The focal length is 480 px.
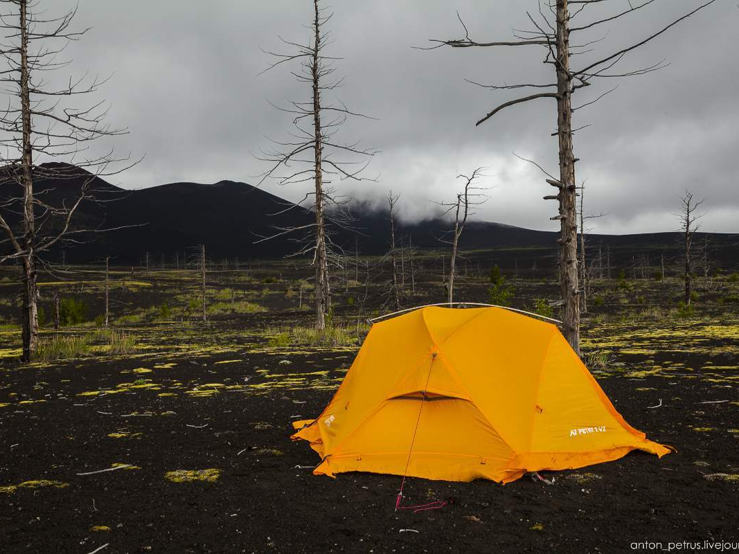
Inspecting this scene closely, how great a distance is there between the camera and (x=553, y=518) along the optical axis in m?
4.40

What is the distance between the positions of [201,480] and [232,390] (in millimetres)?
5702

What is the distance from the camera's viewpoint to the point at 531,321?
264 inches

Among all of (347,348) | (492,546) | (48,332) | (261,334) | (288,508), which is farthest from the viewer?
(48,332)

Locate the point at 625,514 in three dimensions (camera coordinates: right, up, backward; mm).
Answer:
(2371, -2196, -4417)

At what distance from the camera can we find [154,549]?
13.0 ft

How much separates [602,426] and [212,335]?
22942 mm

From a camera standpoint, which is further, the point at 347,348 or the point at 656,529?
the point at 347,348

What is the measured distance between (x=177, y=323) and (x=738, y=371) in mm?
34610

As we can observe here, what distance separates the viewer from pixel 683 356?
1387 cm

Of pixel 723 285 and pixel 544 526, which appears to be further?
pixel 723 285

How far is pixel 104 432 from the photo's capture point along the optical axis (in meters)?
7.65

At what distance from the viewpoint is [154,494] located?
5.10 metres

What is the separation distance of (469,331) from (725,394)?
19.6 feet

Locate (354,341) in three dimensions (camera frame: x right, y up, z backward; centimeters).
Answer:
(-63, -268, -2011)

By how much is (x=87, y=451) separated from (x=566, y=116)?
9603mm

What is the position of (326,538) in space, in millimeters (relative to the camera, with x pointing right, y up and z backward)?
(-361, -2210, -4081)

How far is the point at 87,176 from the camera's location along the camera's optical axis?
49.6 ft

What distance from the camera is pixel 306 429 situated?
7271mm

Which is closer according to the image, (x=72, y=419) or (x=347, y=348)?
(x=72, y=419)

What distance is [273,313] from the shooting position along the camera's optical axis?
44.1 meters

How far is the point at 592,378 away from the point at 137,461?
19.9 ft

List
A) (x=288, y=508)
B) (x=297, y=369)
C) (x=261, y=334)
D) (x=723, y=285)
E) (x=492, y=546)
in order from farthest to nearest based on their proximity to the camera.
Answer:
(x=723, y=285) → (x=261, y=334) → (x=297, y=369) → (x=288, y=508) → (x=492, y=546)
